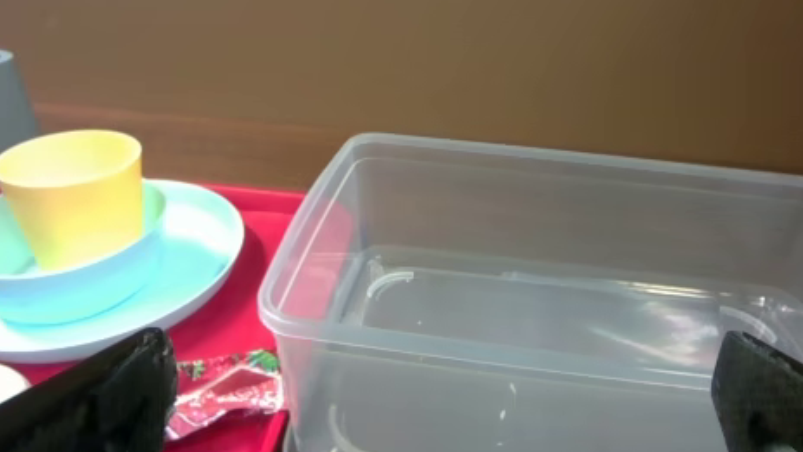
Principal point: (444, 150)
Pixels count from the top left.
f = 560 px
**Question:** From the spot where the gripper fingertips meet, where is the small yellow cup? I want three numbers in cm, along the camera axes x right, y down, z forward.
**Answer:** (-22.0, 1.0, 22.6)

